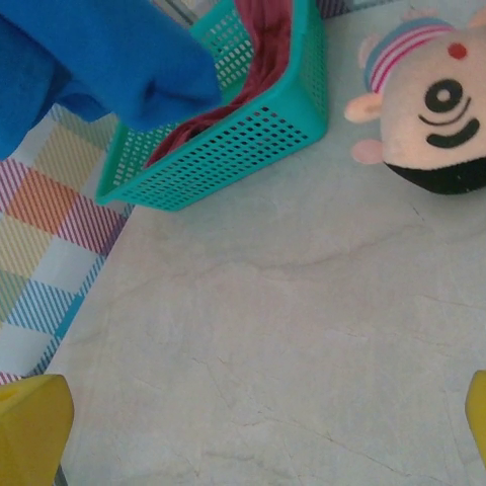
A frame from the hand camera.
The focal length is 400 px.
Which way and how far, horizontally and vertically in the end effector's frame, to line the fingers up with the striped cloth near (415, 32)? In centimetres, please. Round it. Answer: right by 12 centimeters, up by 8 centimeters
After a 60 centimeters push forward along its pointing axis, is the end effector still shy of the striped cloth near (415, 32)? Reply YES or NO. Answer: NO
